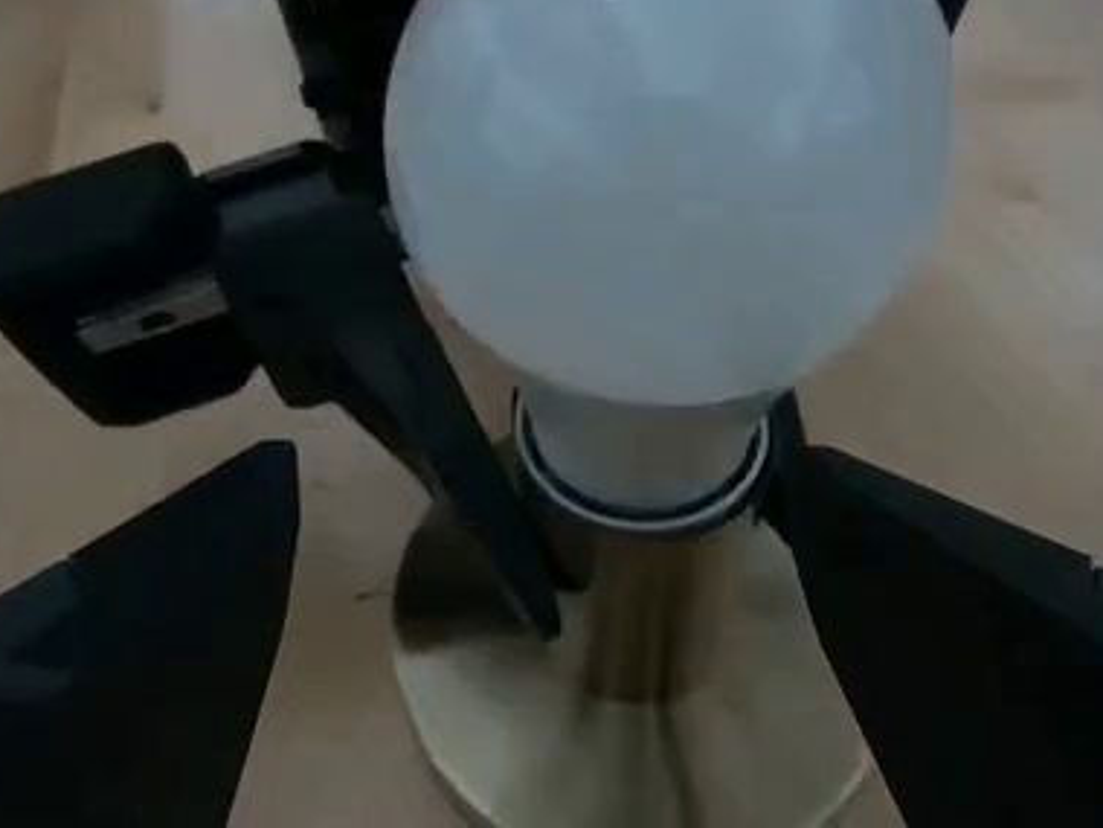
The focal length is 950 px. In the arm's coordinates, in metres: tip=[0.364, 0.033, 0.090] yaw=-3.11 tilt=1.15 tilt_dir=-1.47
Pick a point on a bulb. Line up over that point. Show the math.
Bulb: pixel (671, 85)
Going straight down, the gripper lands at: (544, 469)
Gap right in the image ≈ 0.014 m
Gap up in the image ≈ 0.014 m
Image right, in the arm's axes = (cos(yaw), sin(yaw)) = (cos(-3.11), sin(-3.11)) = (-1.000, -0.032)
Image up, in the arm's axes = (-sin(yaw), cos(yaw)) = (0.032, -1.000)
Move = gap right × image right + gap up × image up = 0.014 × (-1.000, -0.032) + 0.014 × (0.032, -1.000) = (-0.014, -0.014) m
New position = tip + move = (0.364, 0.033) + (-0.014, -0.014) = (0.350, 0.019) m
Length of the move = √((-0.014)² + (-0.014)²) = 0.01980 m
Lined up to begin with (within 0.02 m)? 0.01980 < 0.02, so yes
